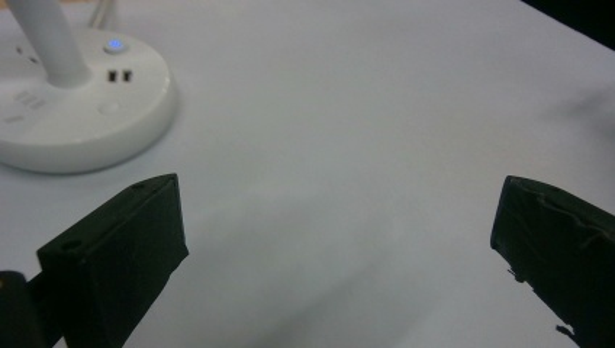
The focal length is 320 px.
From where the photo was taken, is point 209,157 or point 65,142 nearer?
point 65,142

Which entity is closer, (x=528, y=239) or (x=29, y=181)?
(x=528, y=239)

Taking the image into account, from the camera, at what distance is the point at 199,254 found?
17.4 centimetres

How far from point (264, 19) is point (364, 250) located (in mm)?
268

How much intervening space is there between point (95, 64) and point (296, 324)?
20.7 centimetres

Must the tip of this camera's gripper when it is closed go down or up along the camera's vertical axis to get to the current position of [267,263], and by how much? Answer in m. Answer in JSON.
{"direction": "down", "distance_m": 0.043}

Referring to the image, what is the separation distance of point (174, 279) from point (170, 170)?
0.237 feet

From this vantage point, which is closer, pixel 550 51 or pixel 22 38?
pixel 22 38

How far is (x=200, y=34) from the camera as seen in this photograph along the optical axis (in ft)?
0.985

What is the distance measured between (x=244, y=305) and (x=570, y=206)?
0.144m

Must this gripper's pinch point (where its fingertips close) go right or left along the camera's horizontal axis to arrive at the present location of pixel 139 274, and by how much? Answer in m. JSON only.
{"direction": "left", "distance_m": 0.047}

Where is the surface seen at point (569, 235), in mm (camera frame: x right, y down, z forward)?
(55, 13, 66)

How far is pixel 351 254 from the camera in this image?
0.190 meters

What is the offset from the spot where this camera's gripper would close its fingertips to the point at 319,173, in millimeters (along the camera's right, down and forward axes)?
(-1, -8, 110)

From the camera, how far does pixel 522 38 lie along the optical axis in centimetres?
42.7

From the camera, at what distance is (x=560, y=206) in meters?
0.068

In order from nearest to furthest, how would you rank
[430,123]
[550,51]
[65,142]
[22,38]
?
[65,142] < [22,38] < [430,123] < [550,51]

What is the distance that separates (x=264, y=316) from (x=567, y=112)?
0.371 meters

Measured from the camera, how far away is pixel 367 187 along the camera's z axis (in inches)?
8.78

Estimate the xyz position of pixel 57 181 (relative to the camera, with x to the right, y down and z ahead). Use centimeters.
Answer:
(-14.8, 0.5, 18.4)

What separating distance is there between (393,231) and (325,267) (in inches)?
2.13

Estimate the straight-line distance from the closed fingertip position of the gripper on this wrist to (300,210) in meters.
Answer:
0.091

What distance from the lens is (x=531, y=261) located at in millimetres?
75

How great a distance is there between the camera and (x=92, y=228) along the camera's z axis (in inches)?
2.44

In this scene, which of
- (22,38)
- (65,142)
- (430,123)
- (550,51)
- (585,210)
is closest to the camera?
(585,210)

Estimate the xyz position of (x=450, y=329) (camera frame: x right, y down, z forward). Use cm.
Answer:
(7.9, 8.6, 17.3)

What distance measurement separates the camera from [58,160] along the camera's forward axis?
175 millimetres
